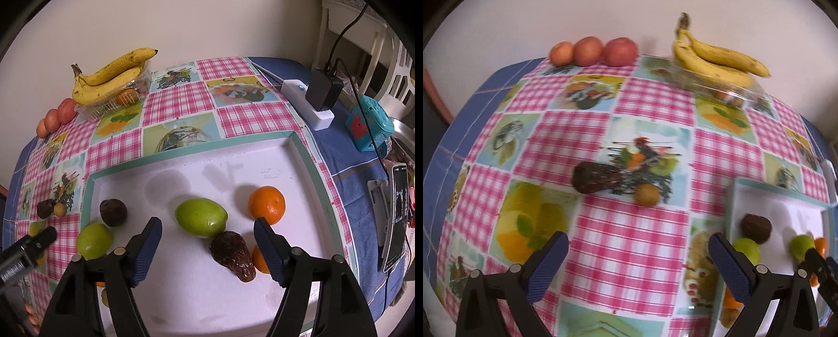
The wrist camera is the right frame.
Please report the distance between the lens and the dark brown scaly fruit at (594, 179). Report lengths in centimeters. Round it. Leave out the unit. 17
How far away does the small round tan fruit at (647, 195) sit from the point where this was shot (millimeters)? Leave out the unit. 172
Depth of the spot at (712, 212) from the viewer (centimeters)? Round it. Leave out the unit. 18
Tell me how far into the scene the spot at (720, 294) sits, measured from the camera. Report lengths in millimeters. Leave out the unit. 116
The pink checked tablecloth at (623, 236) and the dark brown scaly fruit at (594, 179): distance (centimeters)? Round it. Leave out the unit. 7
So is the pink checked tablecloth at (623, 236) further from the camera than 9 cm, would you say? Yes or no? yes
